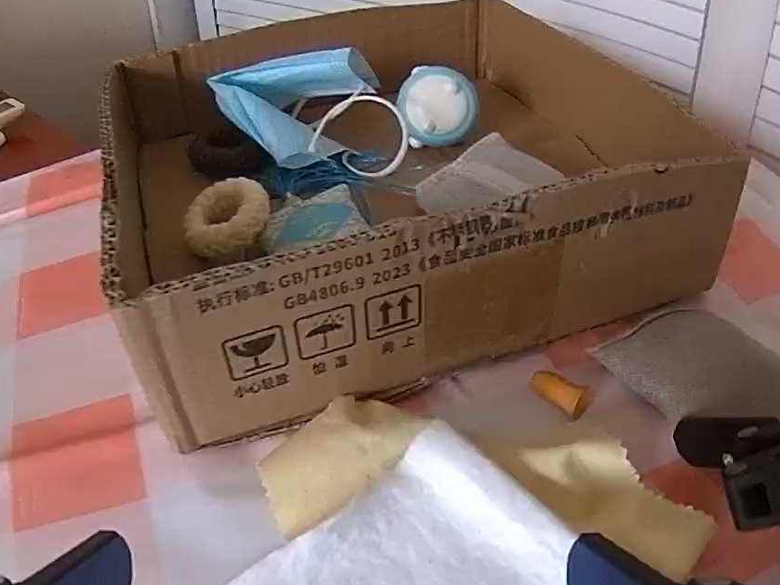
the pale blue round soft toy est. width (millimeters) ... 43
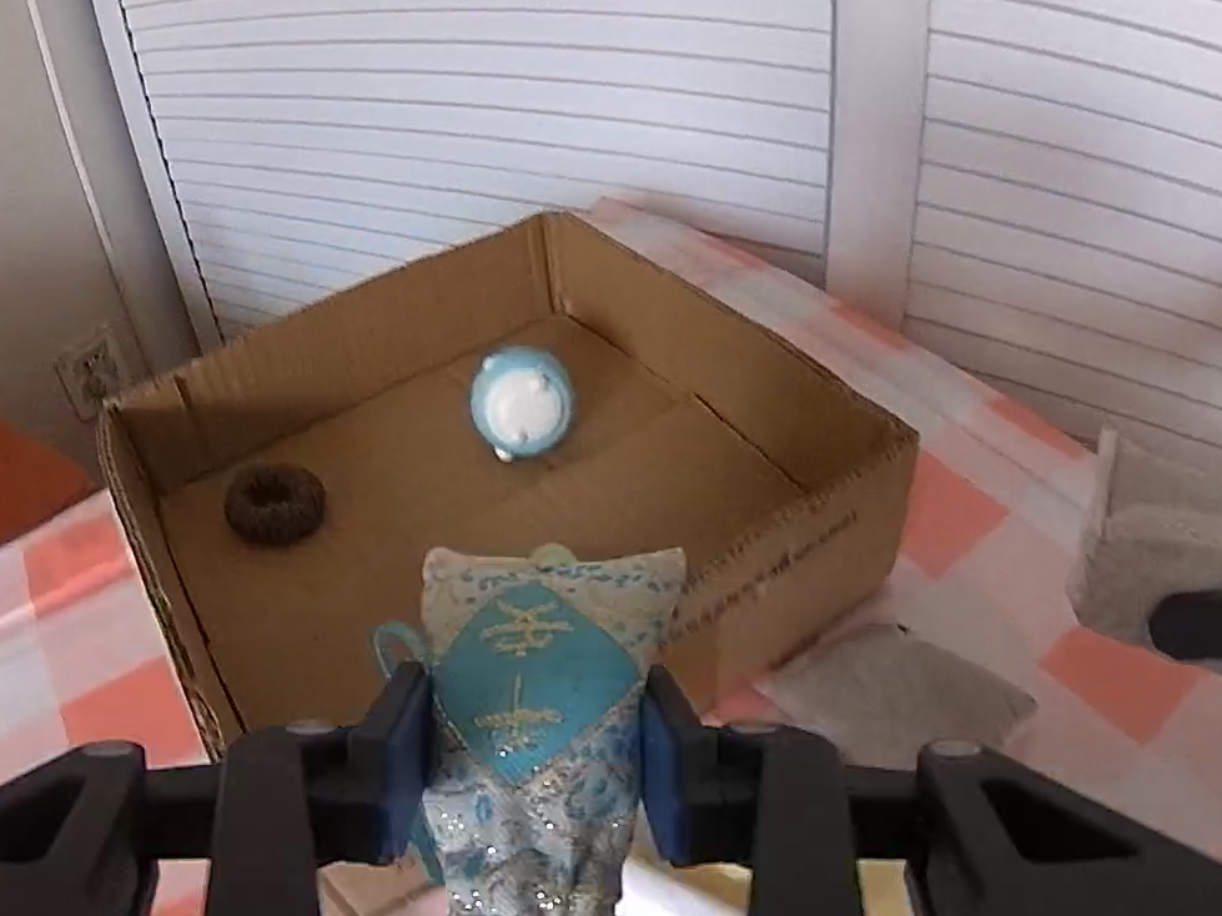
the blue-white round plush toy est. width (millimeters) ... 45
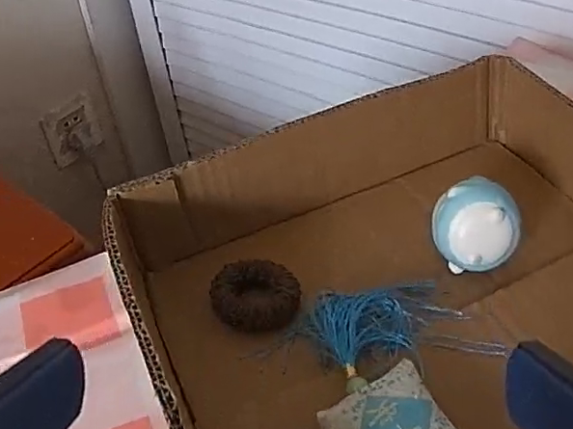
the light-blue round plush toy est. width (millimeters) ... 46
